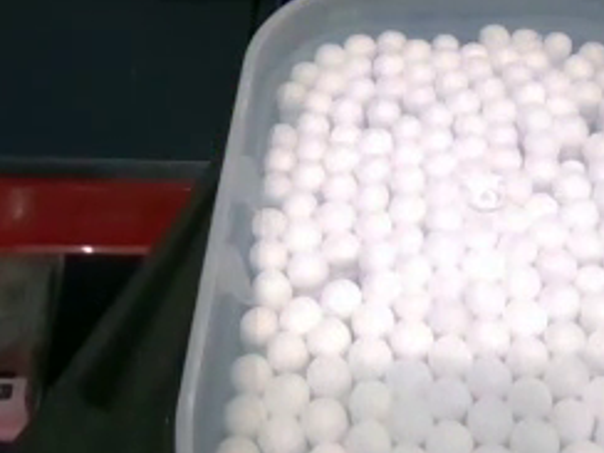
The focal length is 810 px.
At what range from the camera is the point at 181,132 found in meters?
0.41

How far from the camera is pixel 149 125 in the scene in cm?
41.6

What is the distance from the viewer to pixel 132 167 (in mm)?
397

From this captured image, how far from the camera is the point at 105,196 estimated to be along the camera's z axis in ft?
1.29

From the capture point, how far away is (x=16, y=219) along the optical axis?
40.1cm

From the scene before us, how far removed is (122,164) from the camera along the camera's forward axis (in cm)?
39.8

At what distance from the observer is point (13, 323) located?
31.54 inches
